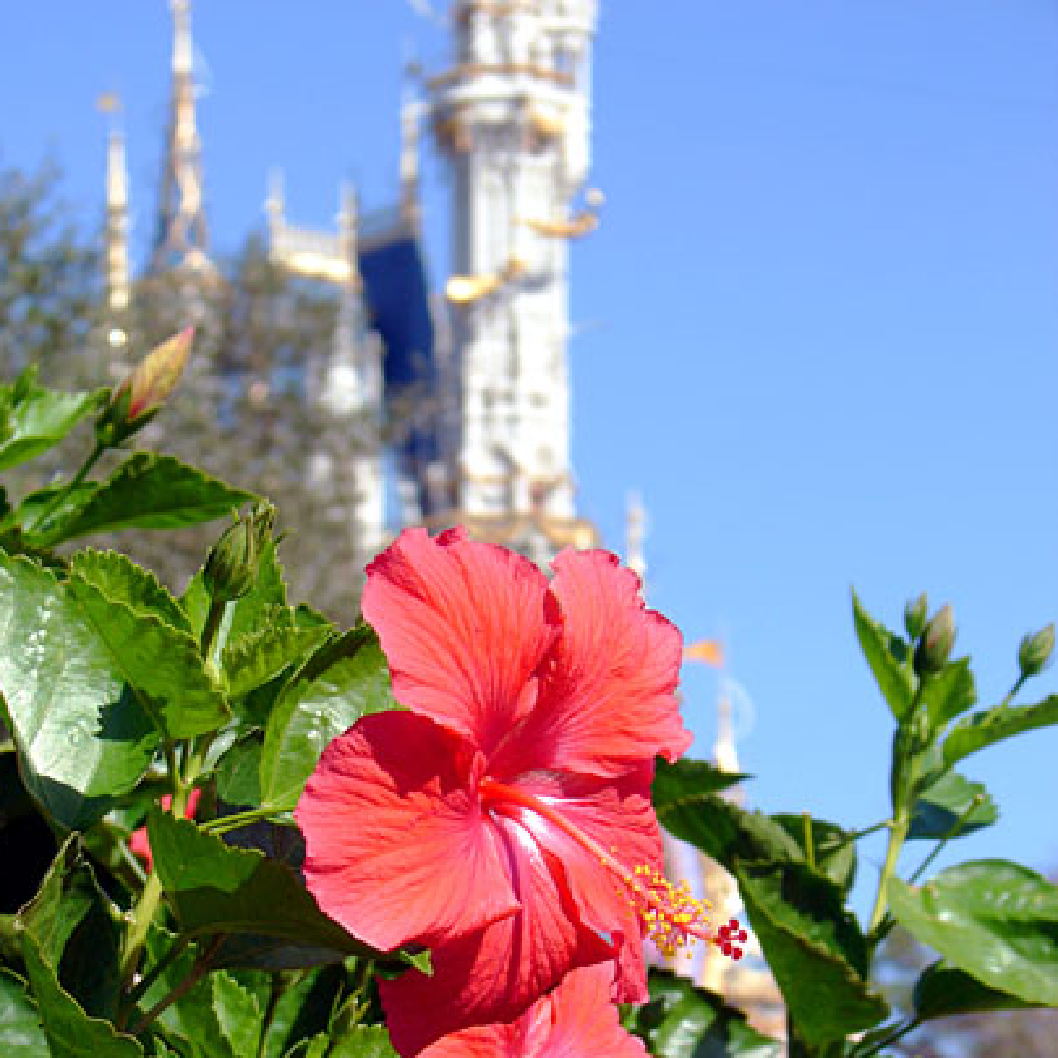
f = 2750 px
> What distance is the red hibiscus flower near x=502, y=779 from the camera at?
68.5 centimeters
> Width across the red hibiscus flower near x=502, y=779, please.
11.1 centimeters
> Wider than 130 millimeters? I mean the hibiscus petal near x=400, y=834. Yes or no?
no
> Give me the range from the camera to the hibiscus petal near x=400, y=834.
63.2 centimeters
